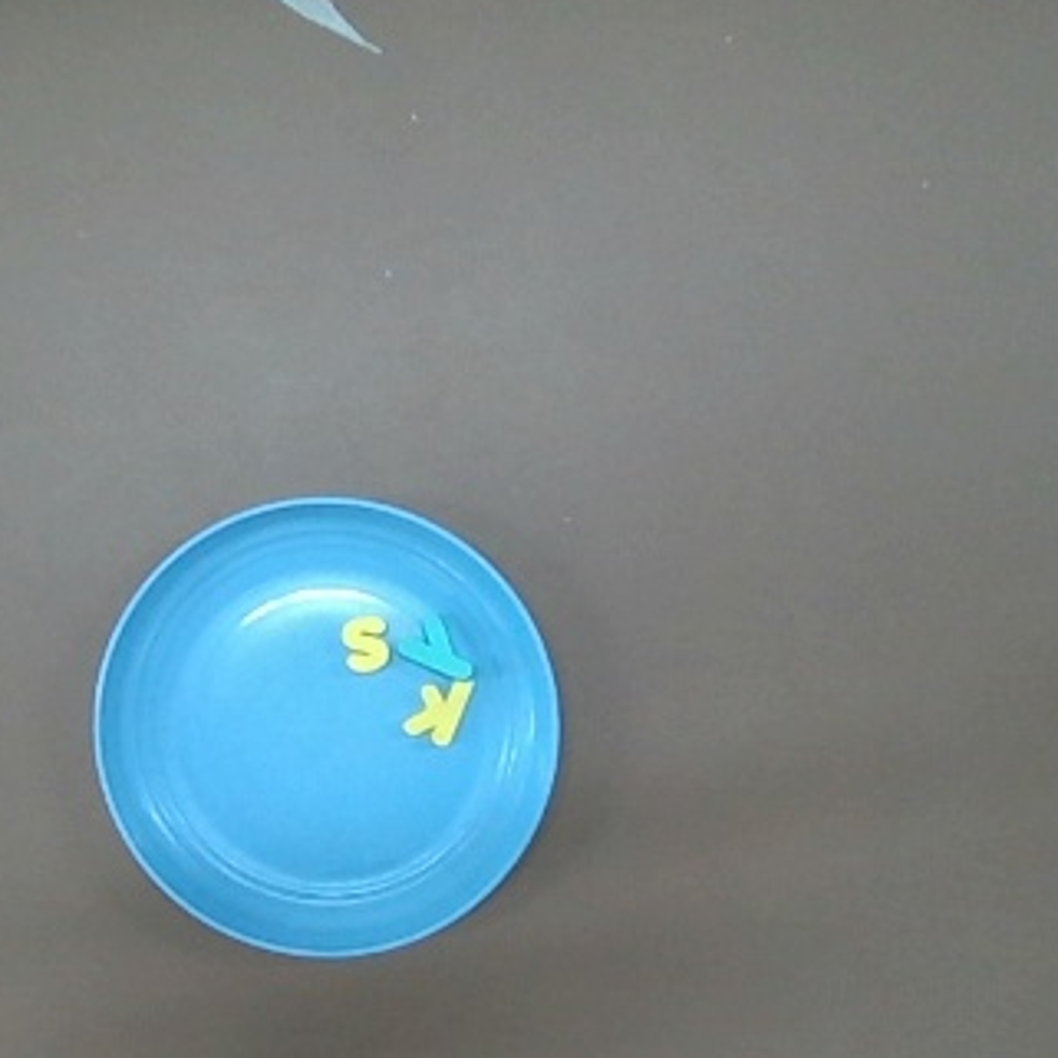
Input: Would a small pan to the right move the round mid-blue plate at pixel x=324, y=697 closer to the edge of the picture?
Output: yes
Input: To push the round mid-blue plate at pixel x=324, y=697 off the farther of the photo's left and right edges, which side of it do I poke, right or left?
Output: left
